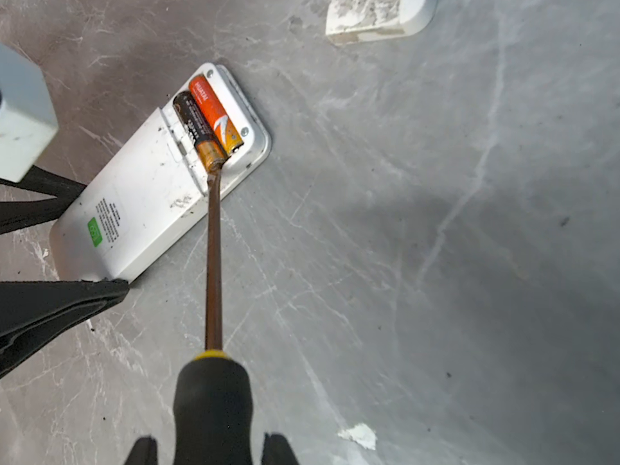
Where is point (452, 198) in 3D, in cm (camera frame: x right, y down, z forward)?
(4.3, -1.1, 15.4)

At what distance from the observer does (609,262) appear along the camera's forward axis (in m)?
0.13

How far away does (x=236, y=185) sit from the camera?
0.644 ft

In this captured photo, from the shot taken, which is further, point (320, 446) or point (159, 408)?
point (159, 408)

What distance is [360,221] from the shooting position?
168 mm

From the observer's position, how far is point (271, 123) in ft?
0.63

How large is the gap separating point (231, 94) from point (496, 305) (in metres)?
0.12

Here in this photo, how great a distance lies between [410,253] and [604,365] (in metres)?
0.05

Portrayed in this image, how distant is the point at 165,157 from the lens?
0.19 metres

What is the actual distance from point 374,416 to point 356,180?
3.06 inches

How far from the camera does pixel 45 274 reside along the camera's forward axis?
28.4 centimetres

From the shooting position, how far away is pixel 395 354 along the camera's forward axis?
158 mm

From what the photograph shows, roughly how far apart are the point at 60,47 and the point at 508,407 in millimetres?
354

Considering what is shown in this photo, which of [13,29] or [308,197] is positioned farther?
[13,29]

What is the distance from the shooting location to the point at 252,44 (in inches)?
7.98

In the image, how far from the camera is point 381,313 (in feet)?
0.53

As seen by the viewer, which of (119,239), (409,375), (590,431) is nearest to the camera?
(590,431)

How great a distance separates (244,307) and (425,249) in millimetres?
79

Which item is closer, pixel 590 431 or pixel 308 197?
pixel 590 431

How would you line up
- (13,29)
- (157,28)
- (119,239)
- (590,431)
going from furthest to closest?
(13,29)
(157,28)
(119,239)
(590,431)

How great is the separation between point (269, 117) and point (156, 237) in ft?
0.24

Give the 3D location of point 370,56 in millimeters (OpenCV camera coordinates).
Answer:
(21, -63, 172)

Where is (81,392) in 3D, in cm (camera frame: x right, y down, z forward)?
(-14.0, 9.3, 24.6)
